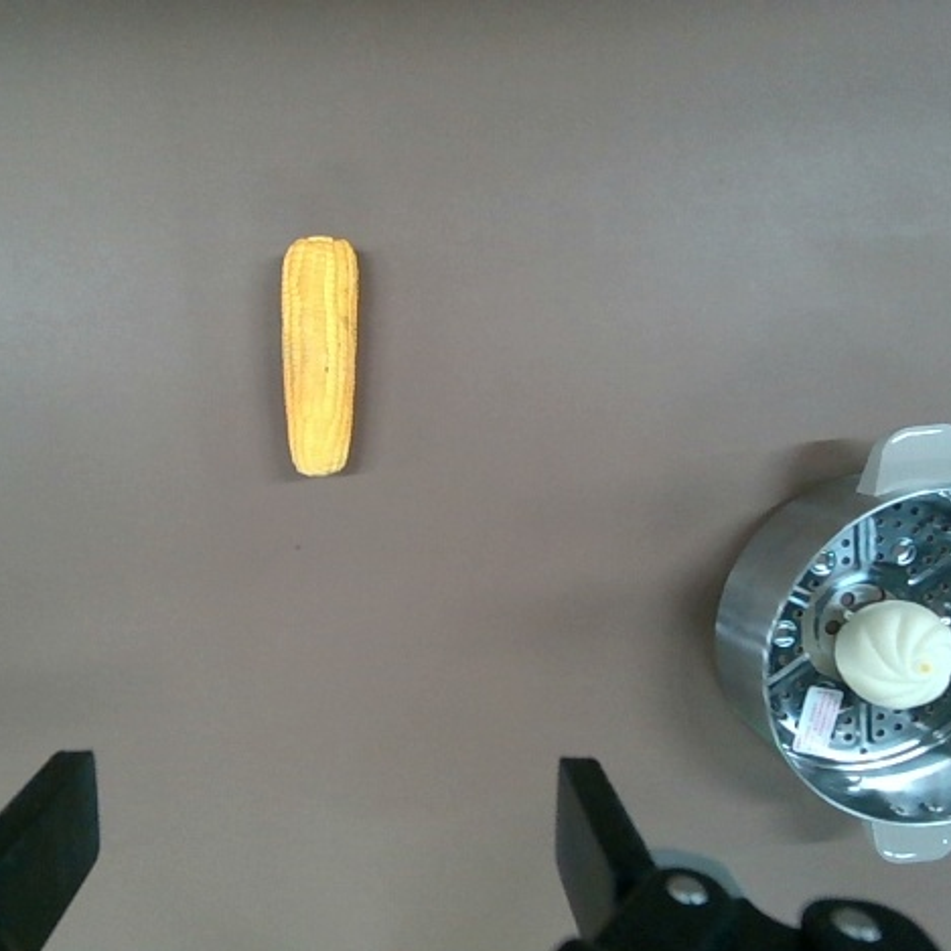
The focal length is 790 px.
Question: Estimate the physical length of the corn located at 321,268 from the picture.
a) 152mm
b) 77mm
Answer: a

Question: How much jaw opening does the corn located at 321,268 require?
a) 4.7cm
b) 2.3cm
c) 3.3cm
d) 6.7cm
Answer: a

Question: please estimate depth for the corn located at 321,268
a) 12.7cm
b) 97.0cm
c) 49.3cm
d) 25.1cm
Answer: c

